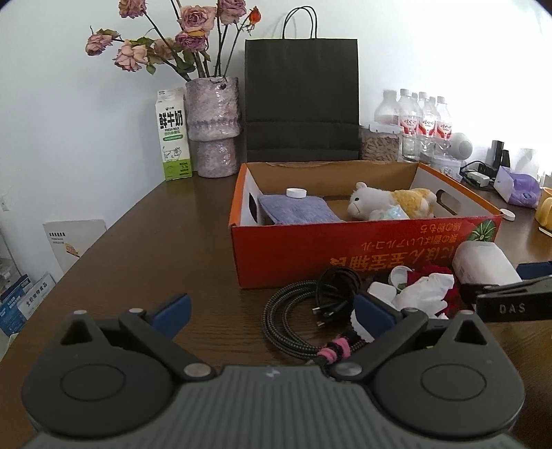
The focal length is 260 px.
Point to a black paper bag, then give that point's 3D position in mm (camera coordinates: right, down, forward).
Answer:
(301, 100), at (61, -286, 512)

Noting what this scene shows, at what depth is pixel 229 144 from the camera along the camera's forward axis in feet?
1.90

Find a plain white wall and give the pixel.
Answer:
(69, 86)

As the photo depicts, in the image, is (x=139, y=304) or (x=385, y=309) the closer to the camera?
(x=385, y=309)

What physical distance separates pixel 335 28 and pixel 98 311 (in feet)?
2.48

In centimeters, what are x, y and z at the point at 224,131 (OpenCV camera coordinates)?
(-11.1, -22.4, 54.5)

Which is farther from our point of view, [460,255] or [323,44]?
[323,44]

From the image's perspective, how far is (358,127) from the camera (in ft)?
1.71

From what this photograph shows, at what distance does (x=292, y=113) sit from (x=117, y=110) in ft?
1.77

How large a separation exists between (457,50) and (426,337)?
858mm

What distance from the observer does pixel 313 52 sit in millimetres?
462

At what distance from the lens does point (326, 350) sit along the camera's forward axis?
0.521ft

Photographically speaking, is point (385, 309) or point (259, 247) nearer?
point (385, 309)

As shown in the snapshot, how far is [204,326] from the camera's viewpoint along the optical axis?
0.21 metres

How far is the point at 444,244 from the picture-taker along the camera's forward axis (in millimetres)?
237

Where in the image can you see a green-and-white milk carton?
(171, 135)

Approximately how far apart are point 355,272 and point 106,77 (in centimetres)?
85.4

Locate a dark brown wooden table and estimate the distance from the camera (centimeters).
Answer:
(145, 249), 33.2 centimeters

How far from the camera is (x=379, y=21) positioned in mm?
473

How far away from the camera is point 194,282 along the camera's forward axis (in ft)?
0.88

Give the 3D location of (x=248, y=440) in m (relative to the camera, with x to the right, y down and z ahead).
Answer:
(-0.005, 0.040, 0.037)
